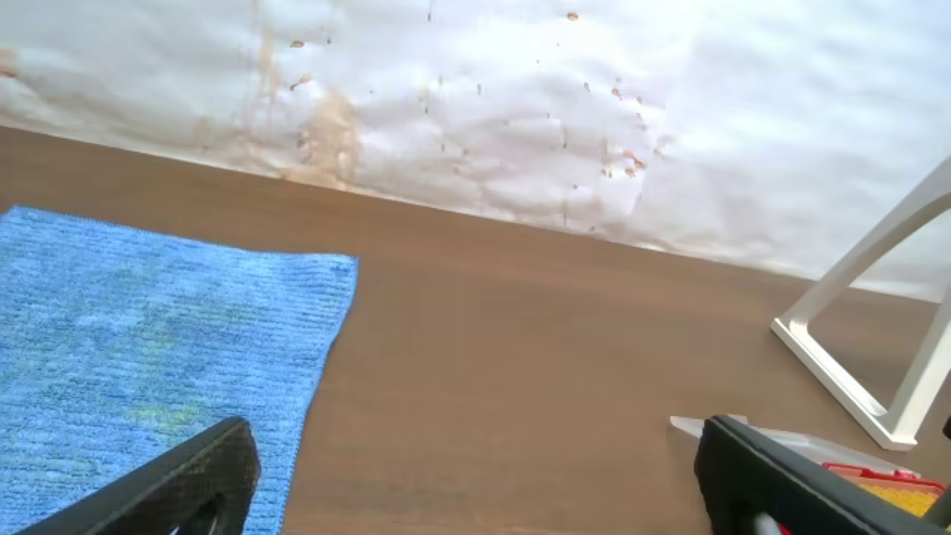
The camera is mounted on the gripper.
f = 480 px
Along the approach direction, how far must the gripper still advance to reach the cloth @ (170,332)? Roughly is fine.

8 inches

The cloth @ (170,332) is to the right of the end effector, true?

no

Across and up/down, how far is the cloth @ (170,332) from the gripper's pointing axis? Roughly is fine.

left: 9 inches; down: 4 inches

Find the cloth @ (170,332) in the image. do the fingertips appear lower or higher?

lower

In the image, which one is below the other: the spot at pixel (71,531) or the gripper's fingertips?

the spot at pixel (71,531)

